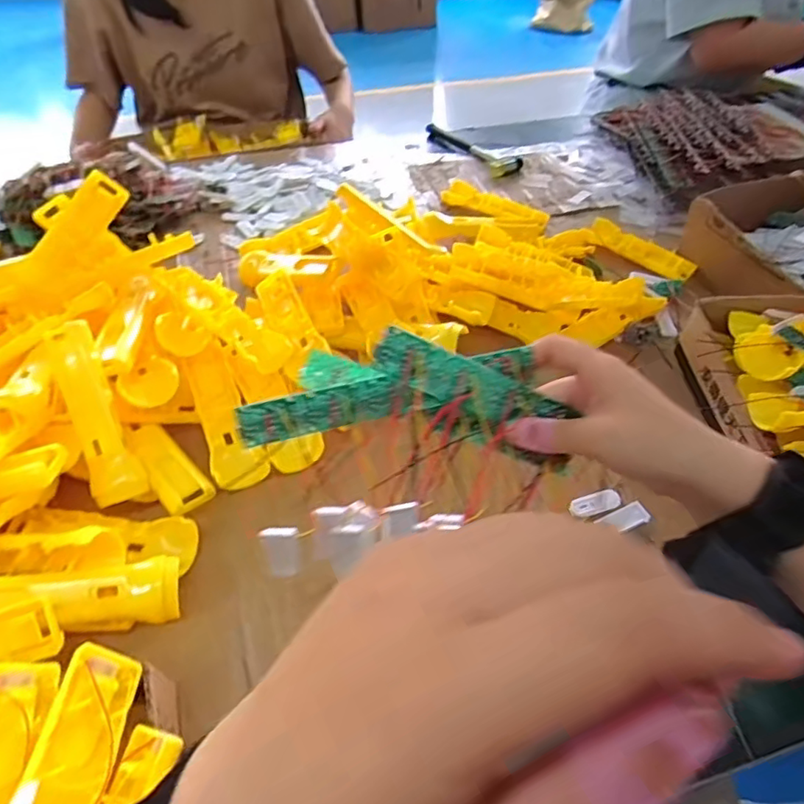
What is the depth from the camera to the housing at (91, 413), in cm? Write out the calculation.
Edge pixels: (66, 323), (124, 501)
Physical span across the line of sight ~ 16.7 cm
Apparent span = sqrt((124 - 66)**2 + (501 - 323)**2) = 187 px
Focal length ~ 580 px
Depth = focal length * physical span / apparent span = 580 * 16.7 / 187 = 51.8 cm
